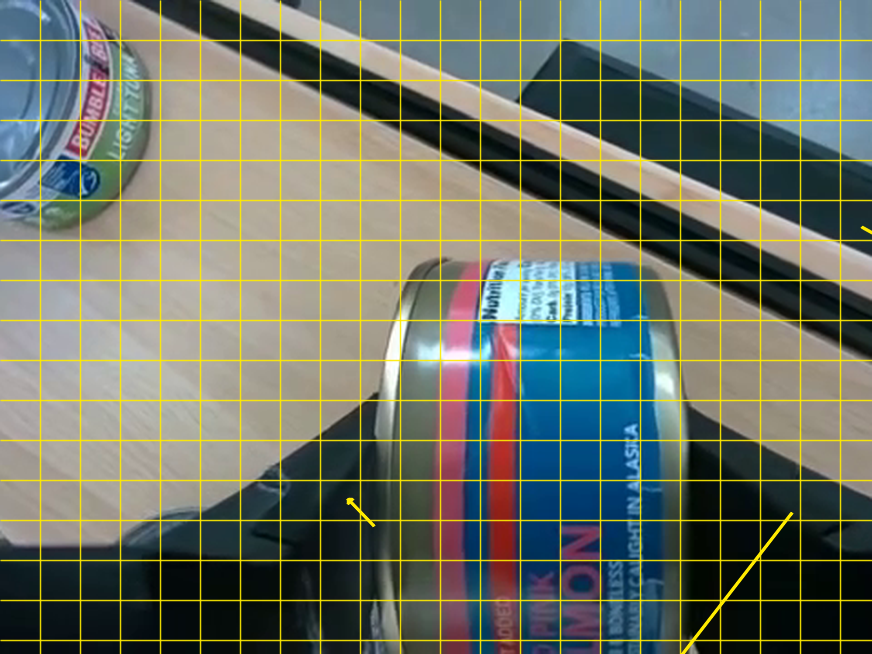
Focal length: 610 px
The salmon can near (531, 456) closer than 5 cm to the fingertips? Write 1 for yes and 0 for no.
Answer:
1
